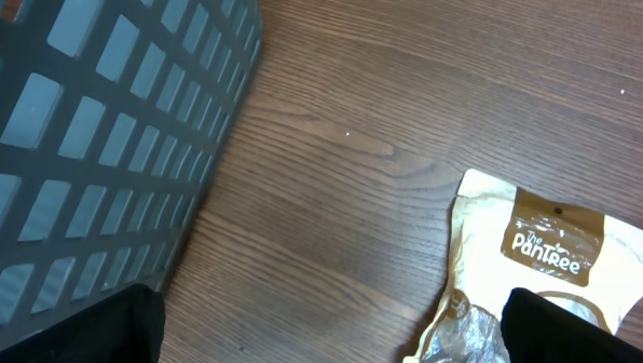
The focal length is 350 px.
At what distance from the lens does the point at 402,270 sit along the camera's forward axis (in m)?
0.30

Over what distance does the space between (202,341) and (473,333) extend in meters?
0.23

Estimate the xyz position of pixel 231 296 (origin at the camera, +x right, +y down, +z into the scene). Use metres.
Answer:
(-0.082, 0.105, 0.319)

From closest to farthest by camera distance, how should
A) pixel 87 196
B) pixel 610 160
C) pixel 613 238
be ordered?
pixel 87 196
pixel 613 238
pixel 610 160

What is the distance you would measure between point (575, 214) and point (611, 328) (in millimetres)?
88

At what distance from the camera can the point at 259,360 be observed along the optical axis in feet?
1.01

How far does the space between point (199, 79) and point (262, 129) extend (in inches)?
4.44

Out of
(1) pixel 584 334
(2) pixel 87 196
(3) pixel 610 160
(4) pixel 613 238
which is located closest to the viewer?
(1) pixel 584 334

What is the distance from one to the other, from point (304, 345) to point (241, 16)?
0.27m

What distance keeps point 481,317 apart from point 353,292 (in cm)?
10.3

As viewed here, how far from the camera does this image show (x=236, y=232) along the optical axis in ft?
1.07

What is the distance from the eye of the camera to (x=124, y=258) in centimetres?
21.4

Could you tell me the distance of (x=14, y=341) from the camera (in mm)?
152

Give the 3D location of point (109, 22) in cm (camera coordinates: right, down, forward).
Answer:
(-8.6, -6.5, 14.2)

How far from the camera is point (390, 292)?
0.30 metres

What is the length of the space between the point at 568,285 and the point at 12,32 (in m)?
0.35

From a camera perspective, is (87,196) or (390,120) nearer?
(87,196)

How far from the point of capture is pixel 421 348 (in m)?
0.27

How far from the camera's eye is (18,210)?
0.13m

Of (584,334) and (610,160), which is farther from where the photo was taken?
(610,160)

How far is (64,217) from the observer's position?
0.505ft

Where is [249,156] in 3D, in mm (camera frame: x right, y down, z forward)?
(-68, -24, 333)

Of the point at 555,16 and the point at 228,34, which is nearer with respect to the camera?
the point at 228,34
